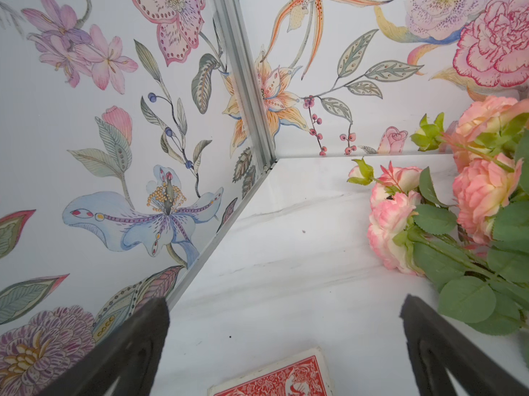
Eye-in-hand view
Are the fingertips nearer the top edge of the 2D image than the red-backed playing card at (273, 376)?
yes

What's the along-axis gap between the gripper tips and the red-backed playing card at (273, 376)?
3.5 cm

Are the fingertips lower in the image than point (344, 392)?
no

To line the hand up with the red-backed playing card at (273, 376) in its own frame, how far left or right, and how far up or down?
1.0 cm left and 11.8 cm down

